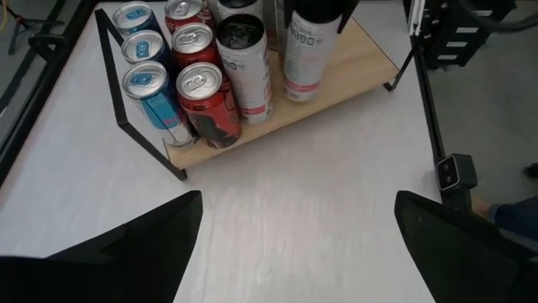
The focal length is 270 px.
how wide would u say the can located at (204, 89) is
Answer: About 0.059 m.
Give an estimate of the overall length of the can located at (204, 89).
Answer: I make the can located at (204, 89) about 0.120 m.
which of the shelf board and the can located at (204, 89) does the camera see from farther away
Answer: The shelf board sits farther back.
